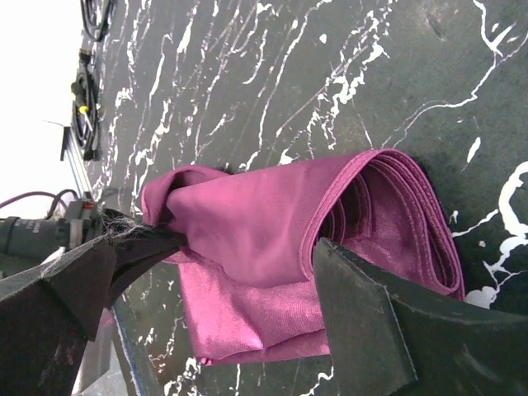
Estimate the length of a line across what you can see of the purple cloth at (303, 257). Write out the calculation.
Physical span ≈ 11.3 cm
Edges: (292, 164), (316, 353)
Span in the image = √((316 - 292)² + (353 - 164)²) = 191 px
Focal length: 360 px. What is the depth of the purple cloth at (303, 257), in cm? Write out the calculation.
Depth = focal length · physical span / span in the image = 360 · 11.3 / 191 = 21.3 cm
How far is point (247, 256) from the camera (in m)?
0.239
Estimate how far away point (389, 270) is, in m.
0.166
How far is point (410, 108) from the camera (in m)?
0.163
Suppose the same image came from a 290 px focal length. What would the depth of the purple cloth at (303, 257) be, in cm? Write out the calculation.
Depth = focal length · physical span / span in the image = 290 · 11.3 / 191 = 17.2 cm
